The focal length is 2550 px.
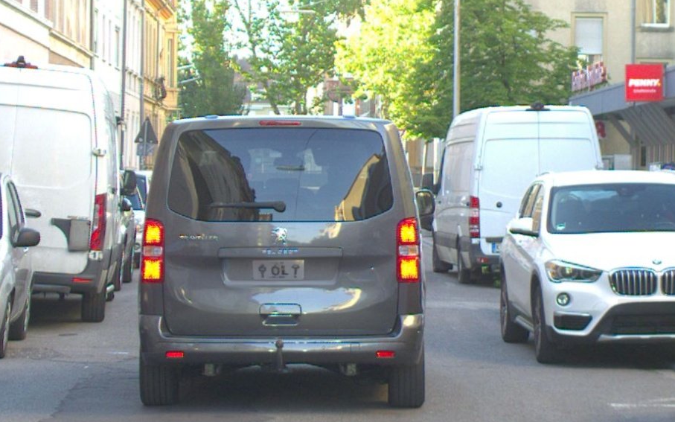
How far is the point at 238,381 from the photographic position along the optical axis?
52.9 ft

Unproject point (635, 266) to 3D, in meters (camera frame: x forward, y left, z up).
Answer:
(20.75, -2.42, -0.45)

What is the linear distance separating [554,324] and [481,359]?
2.27 feet

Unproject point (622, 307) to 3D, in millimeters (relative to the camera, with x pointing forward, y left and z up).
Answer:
(20722, -2316, -777)

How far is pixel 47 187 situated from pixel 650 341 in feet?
23.5

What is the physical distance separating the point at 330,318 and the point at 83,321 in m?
11.7

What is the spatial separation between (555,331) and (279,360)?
652 cm

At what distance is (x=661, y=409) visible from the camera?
56.6 ft

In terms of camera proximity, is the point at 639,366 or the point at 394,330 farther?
the point at 639,366

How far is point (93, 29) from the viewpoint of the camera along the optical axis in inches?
2679

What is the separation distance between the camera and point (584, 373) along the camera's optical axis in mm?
20193

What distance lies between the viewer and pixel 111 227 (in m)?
25.2

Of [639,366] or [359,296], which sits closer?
[359,296]

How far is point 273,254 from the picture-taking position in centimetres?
1559

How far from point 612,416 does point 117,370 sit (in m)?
5.34

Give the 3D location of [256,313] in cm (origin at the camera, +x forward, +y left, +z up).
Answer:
(1561, 49, -62)

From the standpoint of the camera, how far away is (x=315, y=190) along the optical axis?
15729 mm

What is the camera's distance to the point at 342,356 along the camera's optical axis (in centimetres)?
1551

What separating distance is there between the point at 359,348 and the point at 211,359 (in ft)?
2.96

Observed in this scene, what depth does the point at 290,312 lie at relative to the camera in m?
15.6
